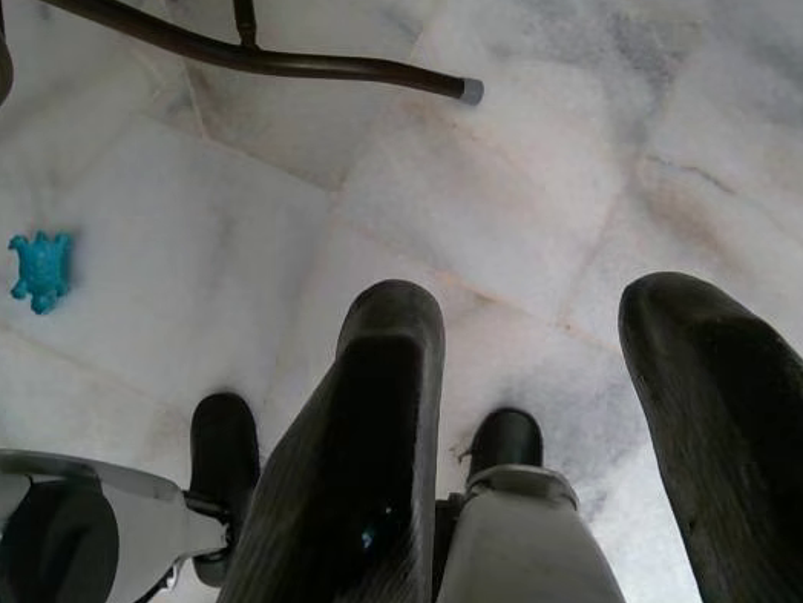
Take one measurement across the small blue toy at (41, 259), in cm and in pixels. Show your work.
Actual size ~ 8.9 cm
Edge pixels: (41, 230), (41, 313)
Size in pixels = 313 - 230 = 83 px
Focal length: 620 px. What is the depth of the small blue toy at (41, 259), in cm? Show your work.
Depth = focal length * actual size / size in pixels = 620 * 8.9 / 83 = 66.5 cm
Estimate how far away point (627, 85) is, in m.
0.648
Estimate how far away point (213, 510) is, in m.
0.537
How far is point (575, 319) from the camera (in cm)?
62.9
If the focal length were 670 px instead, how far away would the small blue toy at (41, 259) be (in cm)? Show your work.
Depth = focal length * actual size / size in pixels = 670 * 8.9 / 83 = 71.8 cm
